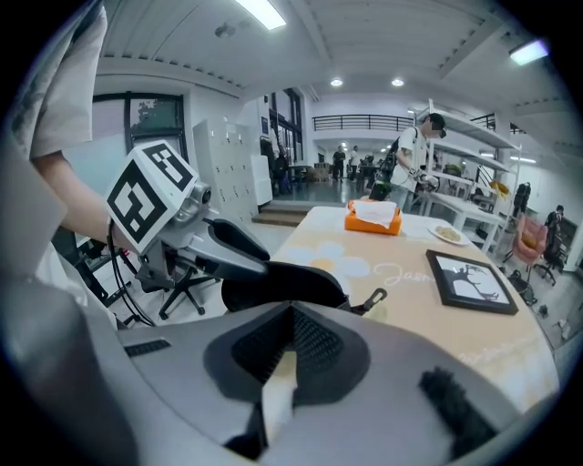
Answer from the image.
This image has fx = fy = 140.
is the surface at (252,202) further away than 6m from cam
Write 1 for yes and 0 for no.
0
